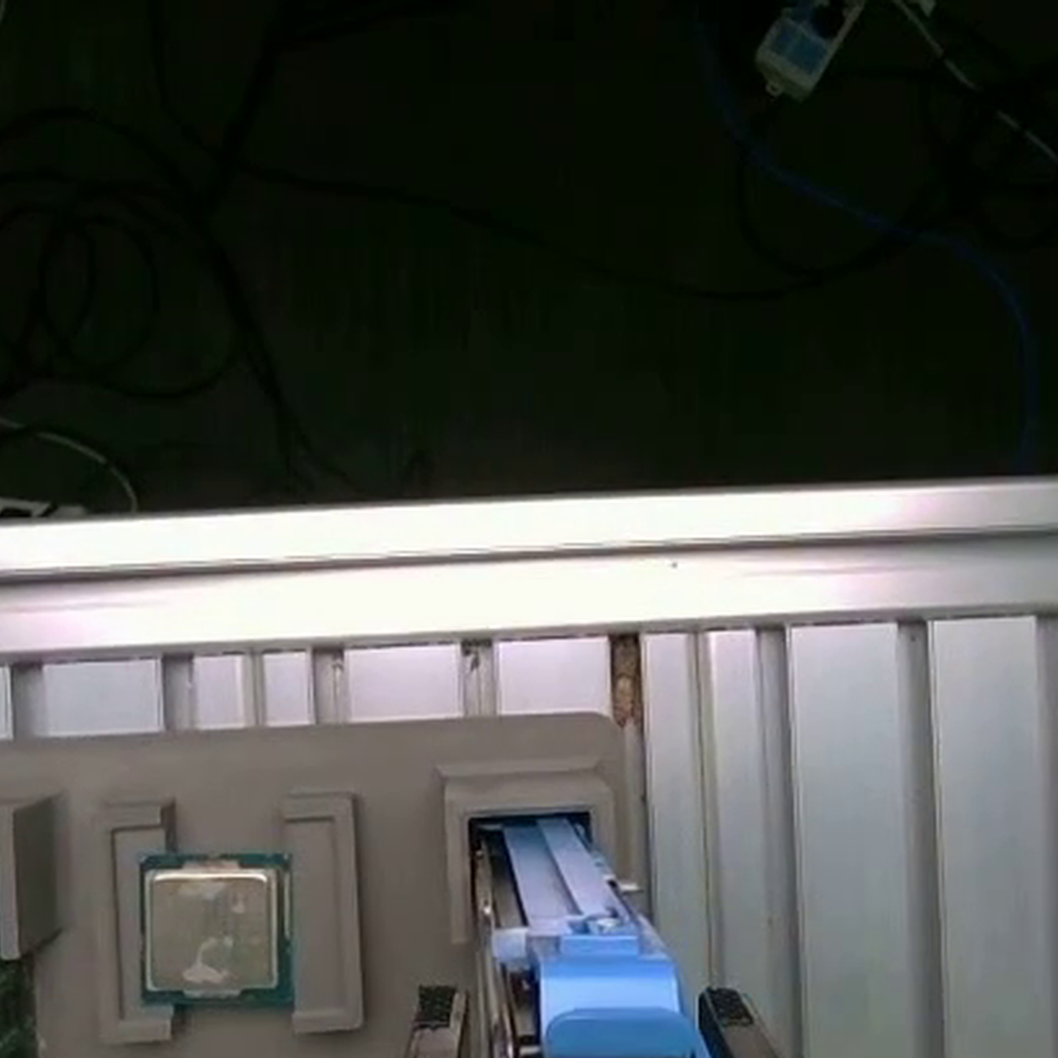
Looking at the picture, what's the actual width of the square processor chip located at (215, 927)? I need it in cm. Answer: 4 cm
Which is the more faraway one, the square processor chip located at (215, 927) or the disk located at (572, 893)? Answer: the square processor chip
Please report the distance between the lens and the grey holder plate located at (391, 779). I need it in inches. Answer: 10 in
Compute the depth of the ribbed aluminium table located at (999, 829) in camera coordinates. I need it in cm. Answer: 28 cm
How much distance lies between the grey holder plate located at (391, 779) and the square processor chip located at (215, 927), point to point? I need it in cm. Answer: 6 cm
